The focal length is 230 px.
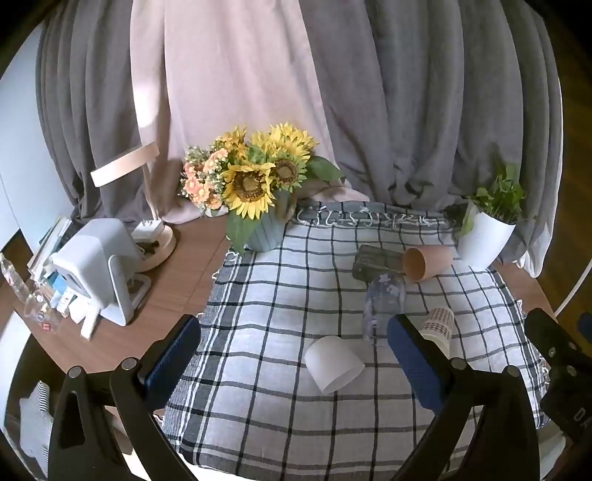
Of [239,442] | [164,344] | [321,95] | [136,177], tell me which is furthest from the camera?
[136,177]

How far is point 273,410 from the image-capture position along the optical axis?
0.861 ft

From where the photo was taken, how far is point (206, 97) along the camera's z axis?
16.23 inches

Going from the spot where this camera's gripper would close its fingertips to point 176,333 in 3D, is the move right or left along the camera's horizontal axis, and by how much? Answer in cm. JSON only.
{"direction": "left", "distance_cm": 5.1}

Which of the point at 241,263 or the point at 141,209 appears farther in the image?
the point at 141,209

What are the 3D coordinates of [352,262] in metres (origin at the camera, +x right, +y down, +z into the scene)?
(0.131, 0.024, 0.490)

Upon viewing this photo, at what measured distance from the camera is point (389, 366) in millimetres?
302

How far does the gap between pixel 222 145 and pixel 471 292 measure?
597 millimetres

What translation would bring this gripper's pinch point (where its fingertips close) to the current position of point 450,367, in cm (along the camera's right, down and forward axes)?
(5.9, 0.8, -6.9)

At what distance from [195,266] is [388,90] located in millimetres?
606

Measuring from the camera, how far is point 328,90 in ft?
1.46

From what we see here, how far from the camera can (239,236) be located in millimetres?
395

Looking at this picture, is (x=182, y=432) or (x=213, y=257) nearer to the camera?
(x=182, y=432)

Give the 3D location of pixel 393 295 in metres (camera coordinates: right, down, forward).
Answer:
(0.158, 0.070, 0.329)

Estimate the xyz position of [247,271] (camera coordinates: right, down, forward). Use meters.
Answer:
(-0.099, 0.043, 0.482)

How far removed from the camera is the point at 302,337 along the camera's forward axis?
35.6 centimetres

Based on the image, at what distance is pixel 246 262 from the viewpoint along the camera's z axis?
1.649 ft

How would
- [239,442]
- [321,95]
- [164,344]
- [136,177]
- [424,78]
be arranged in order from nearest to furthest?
[164,344] < [239,442] < [424,78] < [321,95] < [136,177]

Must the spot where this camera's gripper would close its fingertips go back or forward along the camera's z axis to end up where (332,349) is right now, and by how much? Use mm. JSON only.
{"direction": "forward", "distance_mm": 147}

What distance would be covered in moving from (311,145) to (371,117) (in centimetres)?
15.9

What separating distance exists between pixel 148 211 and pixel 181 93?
1.348ft

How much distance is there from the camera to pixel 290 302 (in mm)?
414

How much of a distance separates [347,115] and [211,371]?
1.923 feet

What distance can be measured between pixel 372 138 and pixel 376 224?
0.760ft

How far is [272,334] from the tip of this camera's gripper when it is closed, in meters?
0.26

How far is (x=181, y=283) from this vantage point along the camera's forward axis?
1.519ft

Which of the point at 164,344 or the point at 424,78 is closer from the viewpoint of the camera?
the point at 164,344
